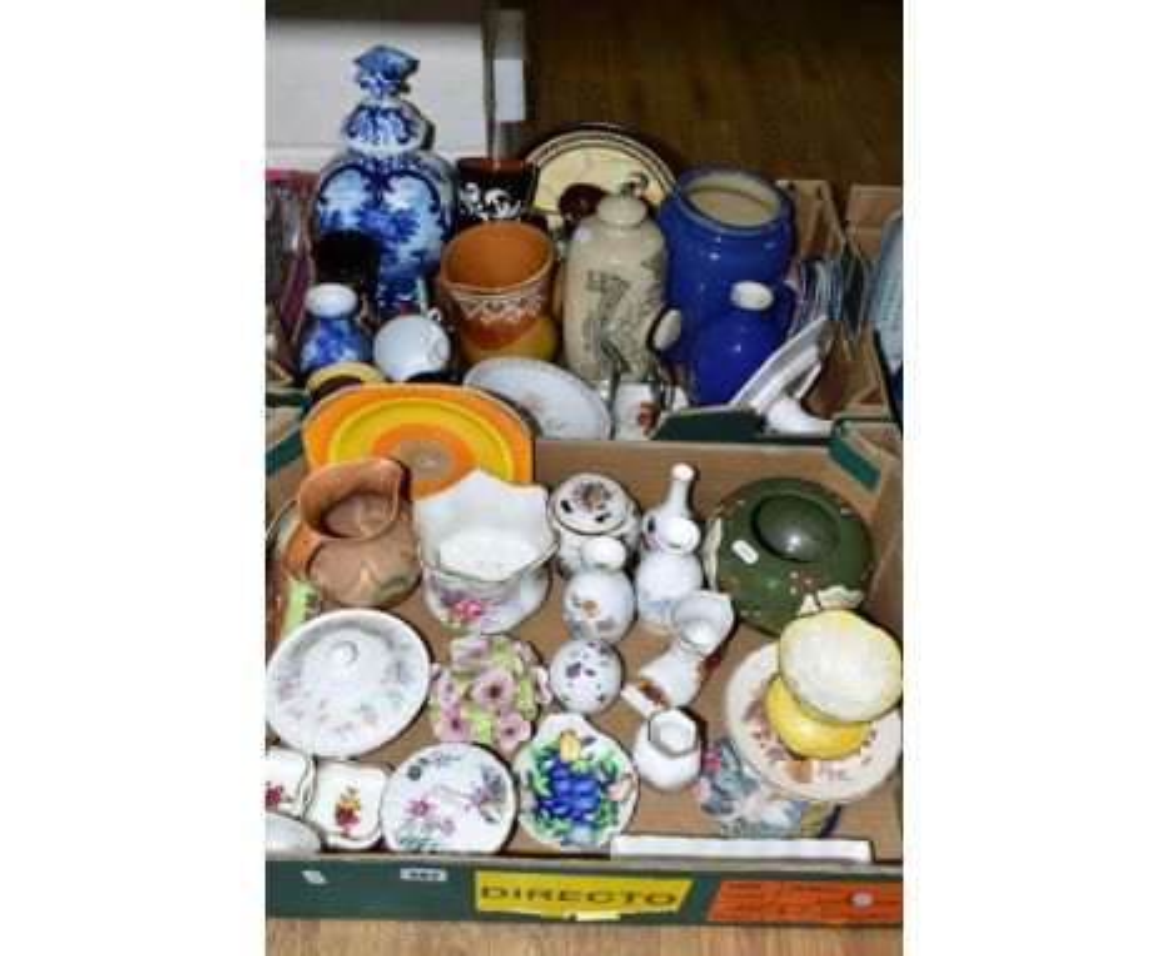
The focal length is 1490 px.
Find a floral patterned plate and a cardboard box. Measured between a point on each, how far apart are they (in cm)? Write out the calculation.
Floral patterned plate: pixel (794, 764), depth ~ 125.4 cm
Cardboard box: pixel (654, 814), depth ~ 128.4 cm
Gap in the image plane ~ 12.7 cm
Depth gap = 128.4 - 125.4 = 3.0 cm
Total distance = sqrt(gap in the image plane**2 + depth gap**2) = sqrt(12.7**2 + 3.0**2) = 13.0 cm
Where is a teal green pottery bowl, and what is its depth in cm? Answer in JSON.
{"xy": [786, 551], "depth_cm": 134.6}
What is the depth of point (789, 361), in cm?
146.2
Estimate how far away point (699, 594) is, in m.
1.318
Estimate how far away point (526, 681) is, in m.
1.322
